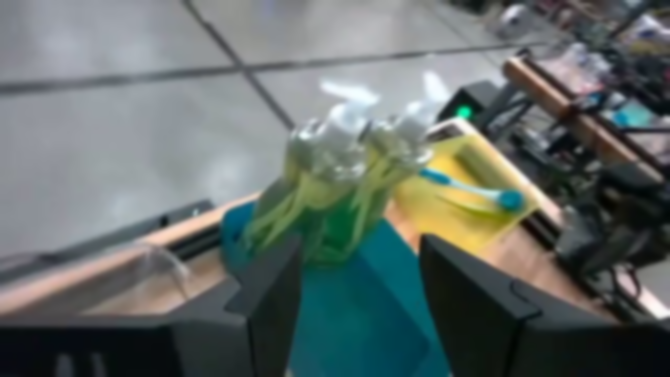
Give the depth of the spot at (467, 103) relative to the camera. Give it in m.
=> The spot at (467, 103) sits about 2.01 m away.
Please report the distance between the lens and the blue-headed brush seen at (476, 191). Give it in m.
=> The depth is 0.61 m.
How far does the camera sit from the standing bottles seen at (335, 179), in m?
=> Somewhere near 0.25 m.
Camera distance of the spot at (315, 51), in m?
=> It's about 2.56 m away.
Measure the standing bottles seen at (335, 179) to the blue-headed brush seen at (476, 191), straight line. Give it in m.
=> Close to 0.44 m.
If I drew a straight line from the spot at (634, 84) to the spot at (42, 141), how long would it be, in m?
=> ~2.31 m
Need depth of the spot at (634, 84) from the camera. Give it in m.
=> 1.32 m.
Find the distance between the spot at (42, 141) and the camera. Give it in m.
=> The depth is 1.27 m.
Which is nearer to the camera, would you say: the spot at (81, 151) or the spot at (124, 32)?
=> Should be the spot at (81, 151).
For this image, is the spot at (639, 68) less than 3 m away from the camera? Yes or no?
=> Yes
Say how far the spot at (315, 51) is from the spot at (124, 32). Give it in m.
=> ~1.25 m
